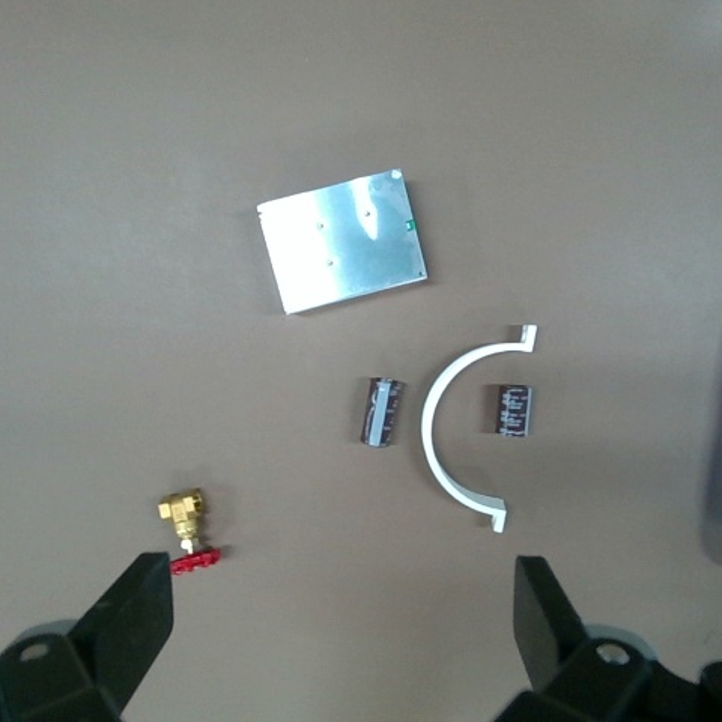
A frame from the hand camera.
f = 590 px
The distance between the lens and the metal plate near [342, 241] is 515 millimetres.
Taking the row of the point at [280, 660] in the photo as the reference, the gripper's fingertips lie above it.
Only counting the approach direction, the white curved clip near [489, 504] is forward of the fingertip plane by 386 millimetres.
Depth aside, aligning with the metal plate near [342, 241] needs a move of 23 millimetres to the left and 142 millimetres up.
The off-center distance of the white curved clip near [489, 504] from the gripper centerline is 115 millimetres to the right.
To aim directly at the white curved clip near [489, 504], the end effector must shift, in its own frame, down.
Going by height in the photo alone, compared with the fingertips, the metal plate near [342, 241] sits higher.
